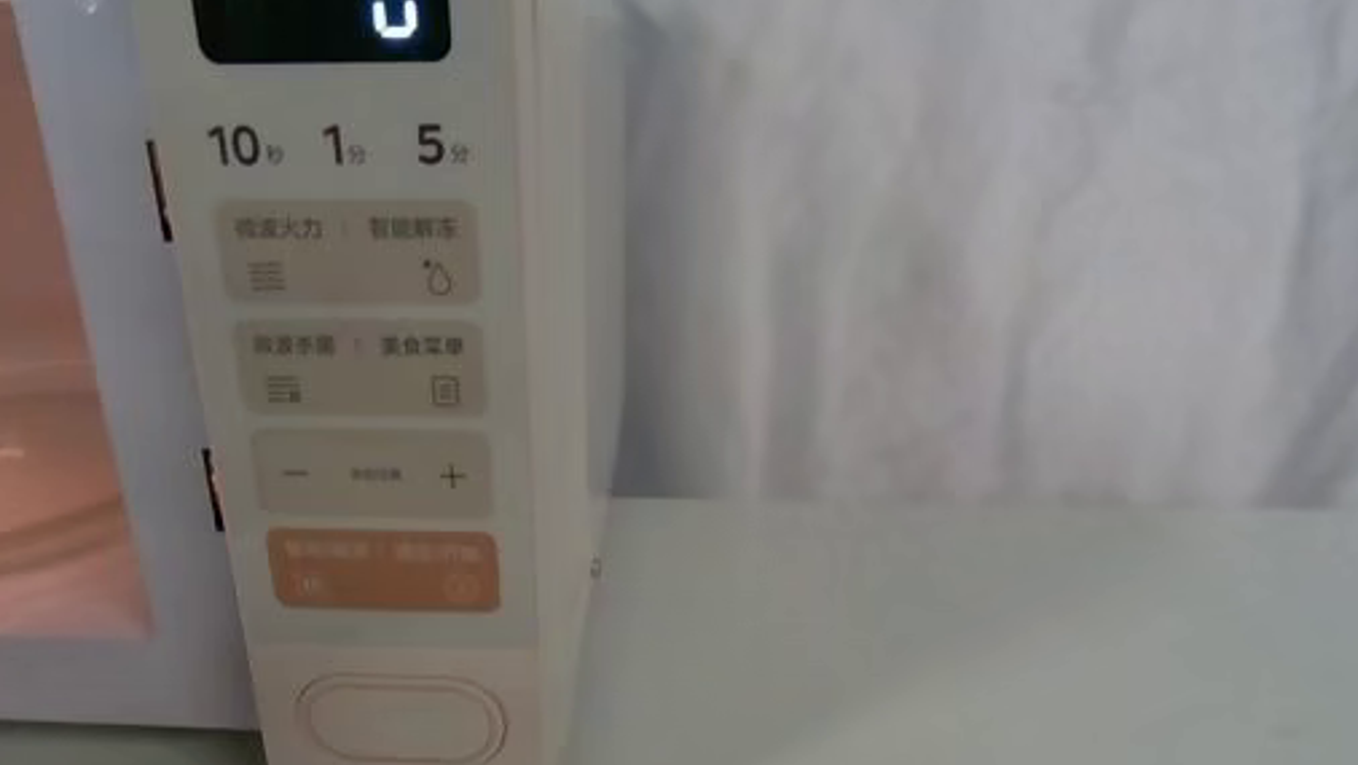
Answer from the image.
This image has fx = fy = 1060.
Whats the length of the button 5.7 cm
